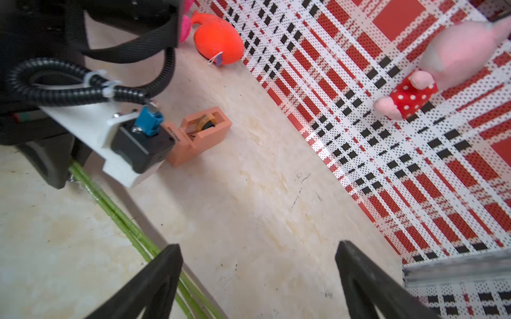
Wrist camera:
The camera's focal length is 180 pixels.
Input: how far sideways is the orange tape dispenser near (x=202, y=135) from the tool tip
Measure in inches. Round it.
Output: left: 4 in
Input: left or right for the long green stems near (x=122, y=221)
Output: left
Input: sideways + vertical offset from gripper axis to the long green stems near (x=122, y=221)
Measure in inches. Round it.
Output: left: 6 in / down: 2 in
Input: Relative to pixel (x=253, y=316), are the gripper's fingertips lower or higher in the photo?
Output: higher
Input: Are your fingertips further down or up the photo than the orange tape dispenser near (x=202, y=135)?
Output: down
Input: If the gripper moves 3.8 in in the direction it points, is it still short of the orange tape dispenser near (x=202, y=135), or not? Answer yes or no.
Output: yes
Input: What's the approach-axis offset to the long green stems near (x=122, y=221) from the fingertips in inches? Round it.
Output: 3 in
